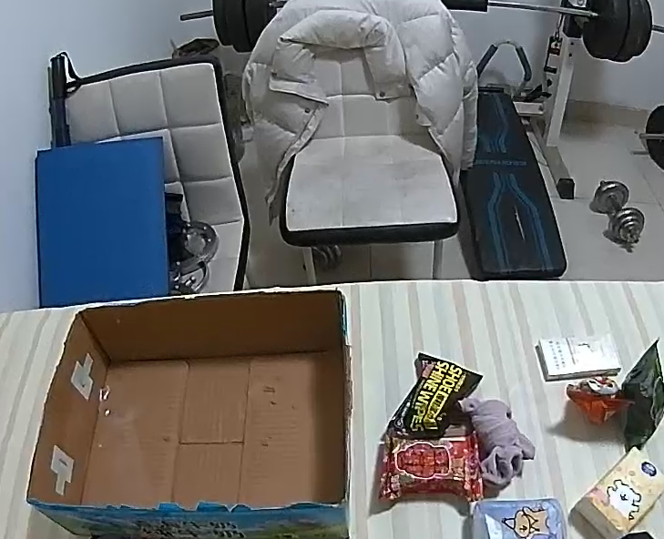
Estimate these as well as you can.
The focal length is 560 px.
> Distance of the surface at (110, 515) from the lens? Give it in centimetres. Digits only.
49.0
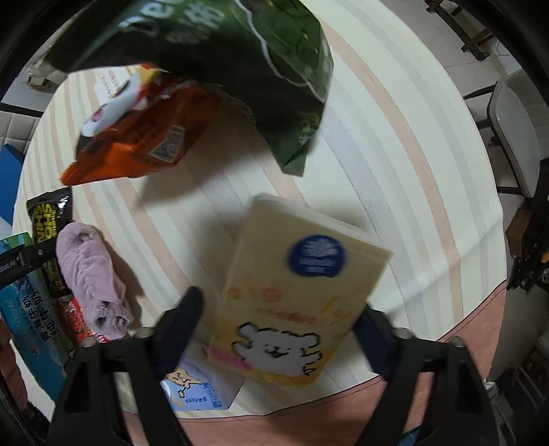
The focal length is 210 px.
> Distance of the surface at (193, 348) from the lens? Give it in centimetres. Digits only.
12.6
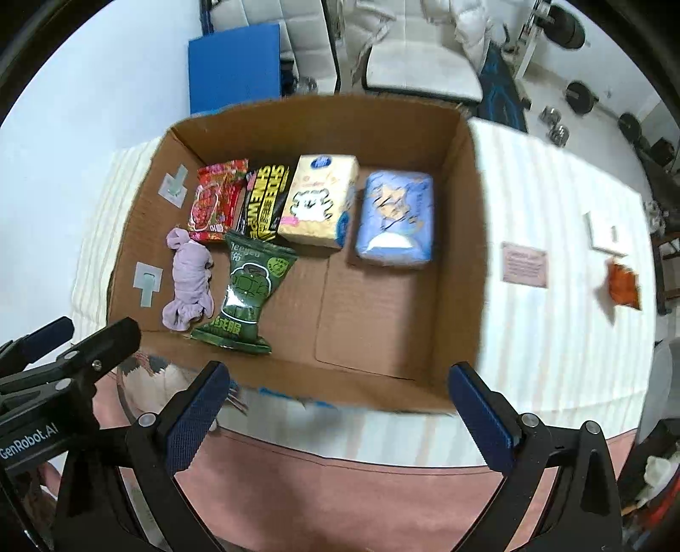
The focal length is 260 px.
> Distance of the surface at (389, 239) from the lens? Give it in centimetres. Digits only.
24.2
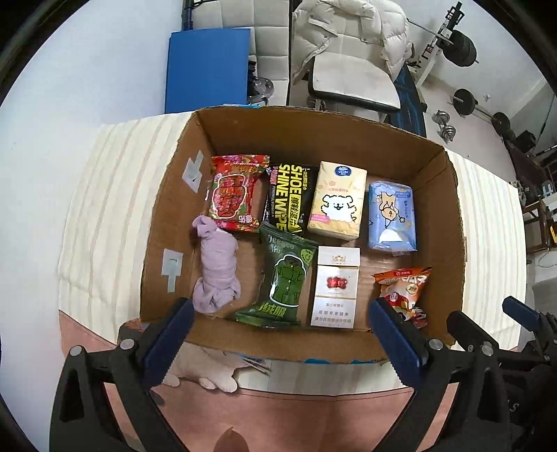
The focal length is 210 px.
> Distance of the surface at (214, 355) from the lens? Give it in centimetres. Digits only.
26.0
